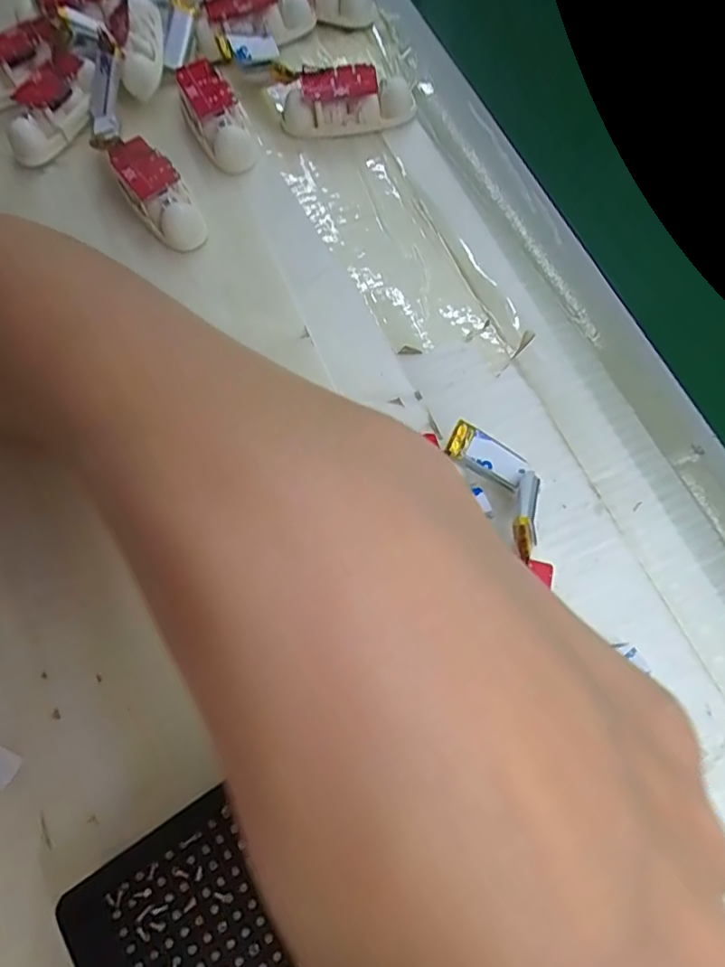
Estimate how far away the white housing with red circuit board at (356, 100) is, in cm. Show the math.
Endpoints: (281, 113), (413, 97)
Physical span ≈ 6.3 cm
Span in the image = sqrt((413 - 281)^2 + (113 - 97)^2) = 133 px
Focal length ≈ 570 px
Distance from the camera = focal length * physical span / span in the image = 570 * 6.3 / 133 = 27.0 cm
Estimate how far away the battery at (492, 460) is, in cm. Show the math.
Endpoints: (450, 435), (521, 477)
Physical span ≈ 3.0 cm
Span in the image = sqrt((521 - 450)^2 + (477 - 435)^2) = 82 px
Distance from the camera = focal length * physical span / span in the image = 570 * 3.0 / 82 = 20.9 cm
